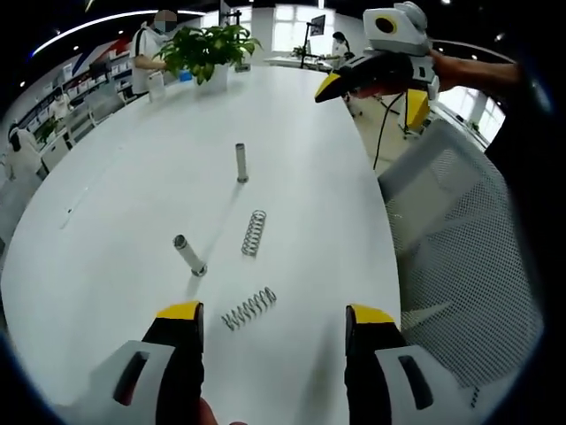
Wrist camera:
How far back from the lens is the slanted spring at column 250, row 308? 16 cm
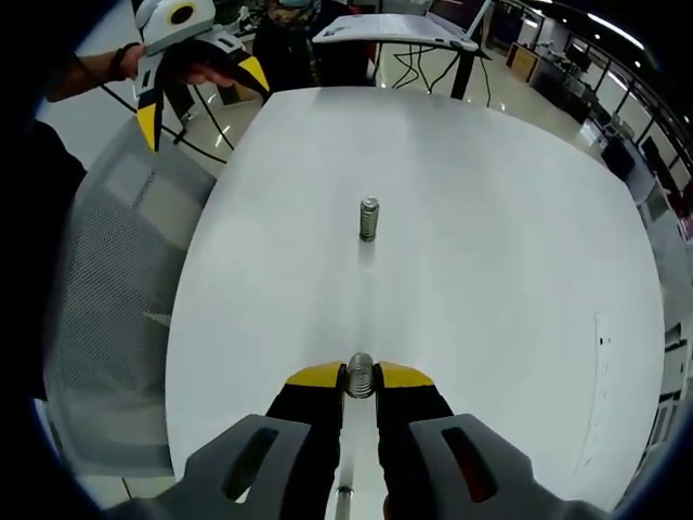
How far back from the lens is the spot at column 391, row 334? 20 cm
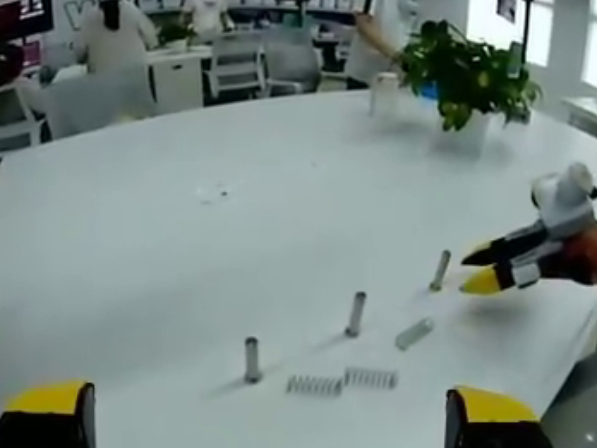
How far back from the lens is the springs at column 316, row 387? 32 cm
